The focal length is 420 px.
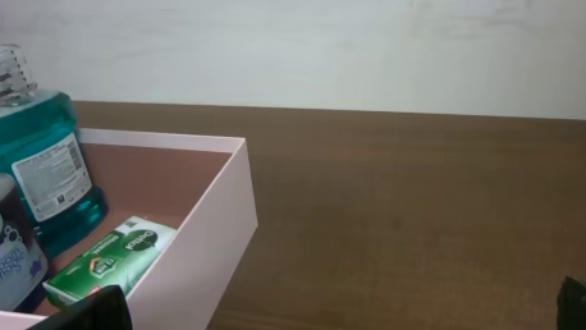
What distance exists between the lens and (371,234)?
373 millimetres

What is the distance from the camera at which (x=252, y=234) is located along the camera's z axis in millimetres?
386

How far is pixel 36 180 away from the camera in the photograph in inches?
13.72

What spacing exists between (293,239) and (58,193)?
203 millimetres

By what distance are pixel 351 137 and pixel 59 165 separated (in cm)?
32.8

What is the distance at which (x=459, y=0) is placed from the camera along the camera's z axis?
509 millimetres

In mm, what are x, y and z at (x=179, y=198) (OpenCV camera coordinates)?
(-107, 32, 406)

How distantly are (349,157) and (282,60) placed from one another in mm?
200

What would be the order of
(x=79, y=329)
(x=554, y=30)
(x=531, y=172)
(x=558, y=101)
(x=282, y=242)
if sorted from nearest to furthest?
(x=79, y=329) < (x=282, y=242) < (x=531, y=172) < (x=554, y=30) < (x=558, y=101)

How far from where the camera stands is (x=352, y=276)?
33.1 centimetres

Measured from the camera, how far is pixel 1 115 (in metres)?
0.32

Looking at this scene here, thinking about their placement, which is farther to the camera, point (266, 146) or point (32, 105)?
point (266, 146)

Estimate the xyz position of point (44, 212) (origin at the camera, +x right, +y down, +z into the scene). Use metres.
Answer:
(-0.205, 0.040, 0.361)

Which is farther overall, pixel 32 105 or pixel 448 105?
pixel 448 105

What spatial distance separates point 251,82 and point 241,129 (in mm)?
92

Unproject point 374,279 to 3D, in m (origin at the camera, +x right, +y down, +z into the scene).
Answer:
(0.065, 0.091, 0.326)

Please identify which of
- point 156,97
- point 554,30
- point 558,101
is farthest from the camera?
point 156,97

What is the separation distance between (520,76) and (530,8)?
8.8 cm

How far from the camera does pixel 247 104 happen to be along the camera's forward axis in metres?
0.65

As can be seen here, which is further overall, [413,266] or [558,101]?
[558,101]

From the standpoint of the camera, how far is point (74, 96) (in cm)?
72.1

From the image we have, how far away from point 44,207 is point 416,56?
463mm

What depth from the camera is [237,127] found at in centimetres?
59.2
